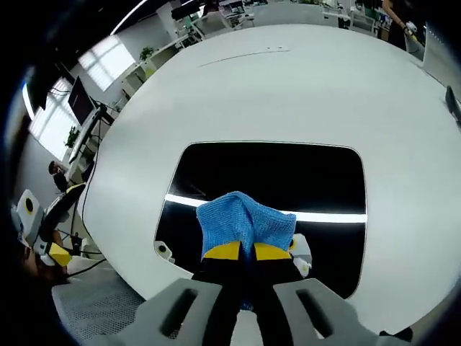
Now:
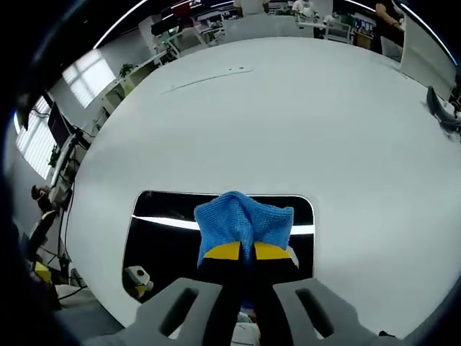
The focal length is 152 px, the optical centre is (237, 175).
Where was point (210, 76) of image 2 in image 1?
[243, 53]
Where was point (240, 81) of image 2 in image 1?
[274, 58]
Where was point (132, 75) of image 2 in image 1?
[153, 58]
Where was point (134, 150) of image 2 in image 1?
[169, 114]
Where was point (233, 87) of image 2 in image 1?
[268, 62]
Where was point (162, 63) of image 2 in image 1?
[184, 46]
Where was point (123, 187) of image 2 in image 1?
[157, 146]
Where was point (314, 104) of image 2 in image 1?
[344, 81]
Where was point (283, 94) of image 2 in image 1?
[316, 71]
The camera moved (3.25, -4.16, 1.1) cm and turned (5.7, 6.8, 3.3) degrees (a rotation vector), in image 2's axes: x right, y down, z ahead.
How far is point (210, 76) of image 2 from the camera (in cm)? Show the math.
In image 1: (243, 53)
Lens distortion: too large to triangulate
Estimated depth ≈ 36.3 cm
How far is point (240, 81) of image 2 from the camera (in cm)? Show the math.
In image 1: (274, 58)
Lens distortion: too large to triangulate
Estimated depth ≈ 30.5 cm
